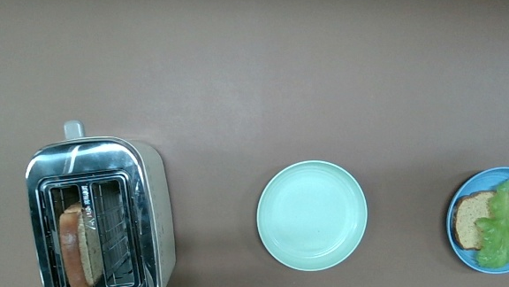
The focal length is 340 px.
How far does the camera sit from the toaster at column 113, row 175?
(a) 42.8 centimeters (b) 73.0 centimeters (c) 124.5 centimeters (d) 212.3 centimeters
(a) 42.8 centimeters
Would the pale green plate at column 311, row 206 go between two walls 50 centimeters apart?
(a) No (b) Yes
(b) Yes
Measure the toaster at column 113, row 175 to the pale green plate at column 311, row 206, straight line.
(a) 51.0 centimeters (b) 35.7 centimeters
(b) 35.7 centimeters
